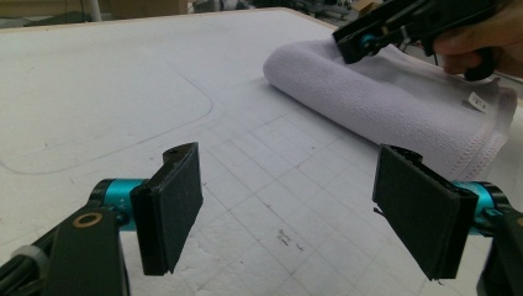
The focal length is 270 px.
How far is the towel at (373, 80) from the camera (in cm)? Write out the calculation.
Physical size ≈ 18.1 cm
Endpoints: (297, 42), (502, 144)
Apparent size = sqrt((502 - 297)^2 + (144 - 42)^2) = 229 px
Distance = focal length * physical size / apparent size = 270 * 18.1 / 229 = 21.3 cm
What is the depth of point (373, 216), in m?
0.164
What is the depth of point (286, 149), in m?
0.200
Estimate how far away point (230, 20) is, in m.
0.422
